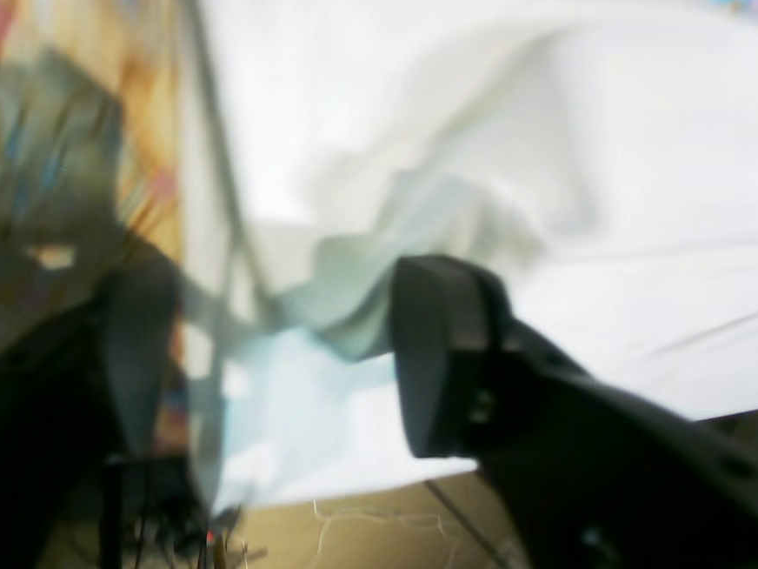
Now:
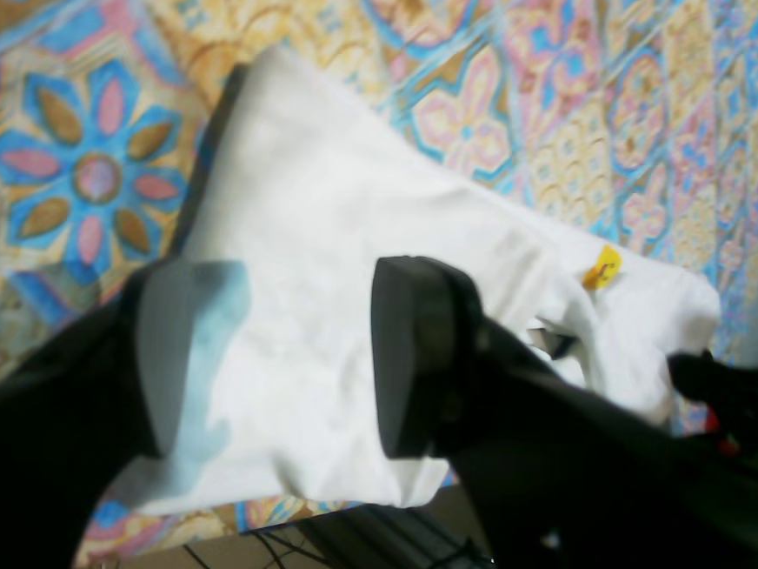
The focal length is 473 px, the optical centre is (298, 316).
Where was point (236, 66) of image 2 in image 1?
out of view
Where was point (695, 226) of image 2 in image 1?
out of view
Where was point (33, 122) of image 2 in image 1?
out of view
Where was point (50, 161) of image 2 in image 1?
out of view
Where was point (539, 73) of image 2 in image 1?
out of view
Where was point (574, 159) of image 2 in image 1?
out of view
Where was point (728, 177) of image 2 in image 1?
out of view
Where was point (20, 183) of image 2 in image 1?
out of view
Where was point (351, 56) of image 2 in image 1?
out of view
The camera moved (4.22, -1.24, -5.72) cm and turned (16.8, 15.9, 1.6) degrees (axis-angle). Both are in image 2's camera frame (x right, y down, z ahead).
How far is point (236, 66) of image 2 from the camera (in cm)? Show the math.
In image 1: out of view, so can't triangulate
Estimated depth: about 18.3 cm
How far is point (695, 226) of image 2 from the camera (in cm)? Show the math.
In image 1: out of view, so can't triangulate
Estimated depth: about 46.8 cm
